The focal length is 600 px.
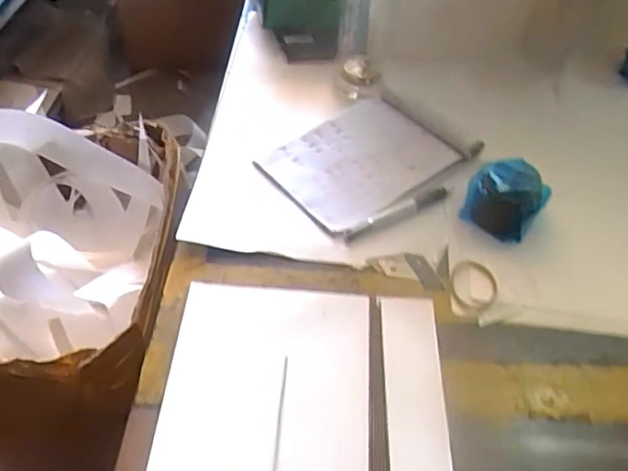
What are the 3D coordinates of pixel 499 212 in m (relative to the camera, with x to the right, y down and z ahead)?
(0.172, -0.022, 0.560)

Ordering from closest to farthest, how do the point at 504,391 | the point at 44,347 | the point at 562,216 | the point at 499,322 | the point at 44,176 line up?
the point at 504,391
the point at 499,322
the point at 562,216
the point at 44,347
the point at 44,176

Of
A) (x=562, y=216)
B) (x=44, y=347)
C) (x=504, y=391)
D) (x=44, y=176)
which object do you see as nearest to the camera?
(x=504, y=391)

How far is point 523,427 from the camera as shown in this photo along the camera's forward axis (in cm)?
44.3

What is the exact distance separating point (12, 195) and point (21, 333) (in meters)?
0.286

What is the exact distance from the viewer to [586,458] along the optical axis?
16.86 inches

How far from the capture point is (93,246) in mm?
1091

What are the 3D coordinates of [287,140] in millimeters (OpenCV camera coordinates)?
(-29, -105, 665)

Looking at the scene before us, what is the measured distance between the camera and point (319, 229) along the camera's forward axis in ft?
1.881

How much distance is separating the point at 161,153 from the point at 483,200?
670mm

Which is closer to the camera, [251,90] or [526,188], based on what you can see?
[526,188]

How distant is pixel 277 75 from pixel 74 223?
1.772 ft

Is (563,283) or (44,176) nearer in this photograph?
(563,283)

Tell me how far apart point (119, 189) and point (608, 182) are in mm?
783

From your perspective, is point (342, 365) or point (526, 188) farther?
point (526, 188)

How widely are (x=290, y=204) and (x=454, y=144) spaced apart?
0.192 metres

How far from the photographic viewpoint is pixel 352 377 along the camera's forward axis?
1.522 feet

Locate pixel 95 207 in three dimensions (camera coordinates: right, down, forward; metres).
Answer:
(-0.393, -0.050, 1.083)

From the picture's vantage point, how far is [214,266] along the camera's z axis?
0.534 m

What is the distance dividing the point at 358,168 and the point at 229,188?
140mm

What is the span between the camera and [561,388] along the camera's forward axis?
464 mm

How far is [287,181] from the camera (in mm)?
621

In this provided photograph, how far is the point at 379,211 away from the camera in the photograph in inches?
23.33
